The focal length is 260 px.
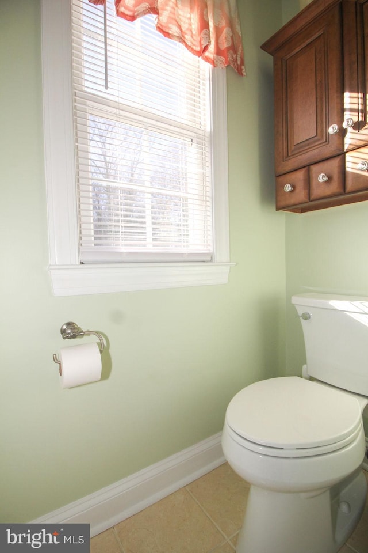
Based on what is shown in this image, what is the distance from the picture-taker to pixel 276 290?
1592 millimetres

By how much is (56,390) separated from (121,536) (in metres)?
0.62

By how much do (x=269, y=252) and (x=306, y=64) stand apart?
89cm

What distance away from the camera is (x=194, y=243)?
1253mm

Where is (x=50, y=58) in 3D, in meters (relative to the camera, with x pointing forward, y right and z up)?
(0.87, -0.45, 0.73)

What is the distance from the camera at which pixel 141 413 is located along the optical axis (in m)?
1.11

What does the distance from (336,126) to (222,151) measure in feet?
1.62

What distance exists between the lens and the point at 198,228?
50.2 inches

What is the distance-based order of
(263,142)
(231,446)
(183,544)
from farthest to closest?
(263,142) > (183,544) > (231,446)

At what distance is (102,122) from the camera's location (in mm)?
1012

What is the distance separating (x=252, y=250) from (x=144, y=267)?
0.68 metres

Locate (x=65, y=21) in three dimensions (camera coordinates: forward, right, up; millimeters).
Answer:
(888, -405, 872)

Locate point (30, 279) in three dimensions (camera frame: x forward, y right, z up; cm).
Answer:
(88, -52, -1)

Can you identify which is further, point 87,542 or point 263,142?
point 263,142

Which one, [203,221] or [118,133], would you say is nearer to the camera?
[118,133]

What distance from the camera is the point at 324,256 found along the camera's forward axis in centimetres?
142

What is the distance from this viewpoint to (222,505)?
43.8 inches

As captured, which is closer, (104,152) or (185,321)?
(104,152)

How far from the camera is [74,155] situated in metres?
0.92

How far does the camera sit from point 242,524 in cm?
101

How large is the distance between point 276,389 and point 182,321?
484mm

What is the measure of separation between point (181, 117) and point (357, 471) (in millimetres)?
1741

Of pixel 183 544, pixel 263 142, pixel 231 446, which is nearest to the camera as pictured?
pixel 231 446
